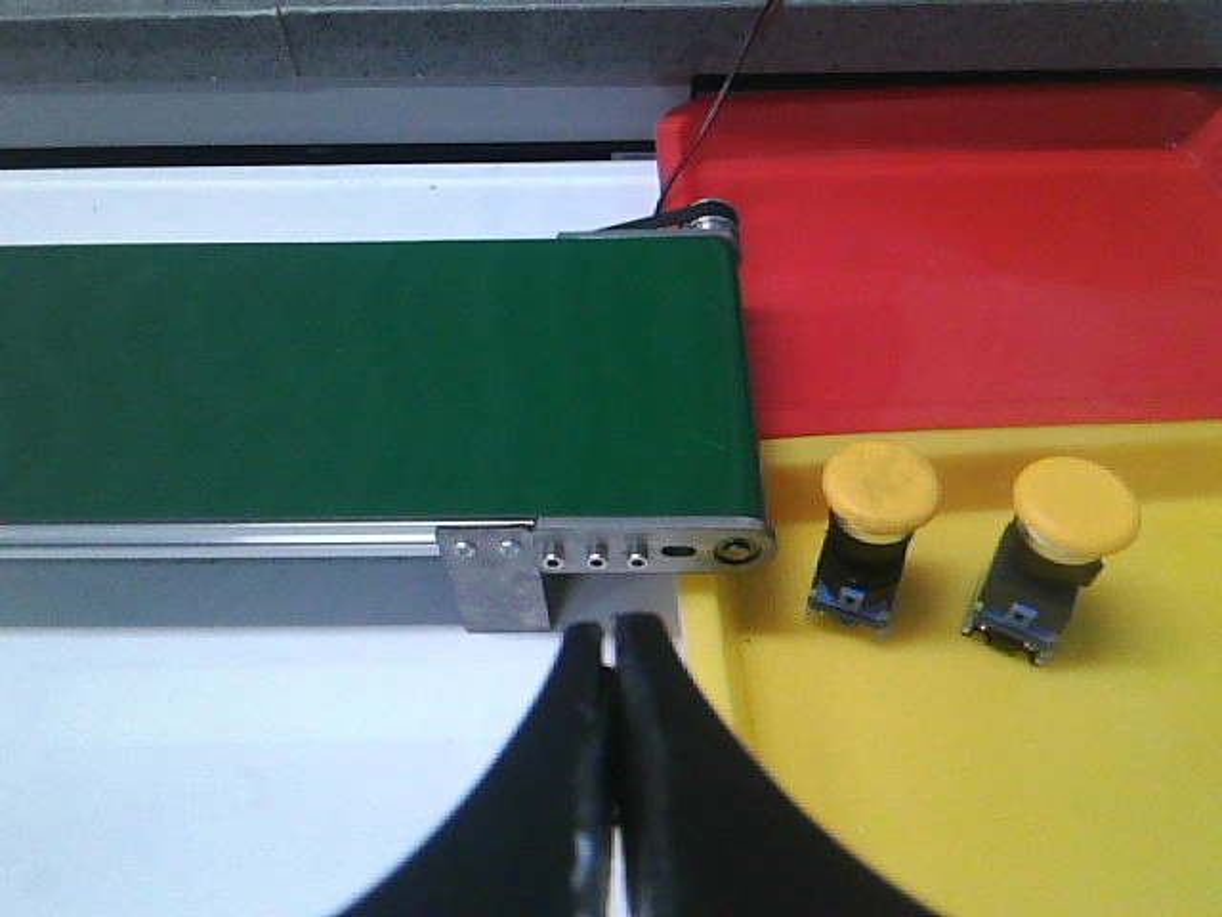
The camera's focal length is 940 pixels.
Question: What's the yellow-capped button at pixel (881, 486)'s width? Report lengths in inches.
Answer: 1.4 inches

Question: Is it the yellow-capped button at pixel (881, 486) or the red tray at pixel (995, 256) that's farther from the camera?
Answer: The red tray

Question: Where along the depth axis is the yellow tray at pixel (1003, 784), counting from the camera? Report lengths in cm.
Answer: 31.9 centimeters

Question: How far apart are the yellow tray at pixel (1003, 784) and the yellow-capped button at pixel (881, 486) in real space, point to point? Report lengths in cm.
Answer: 11.0 centimeters

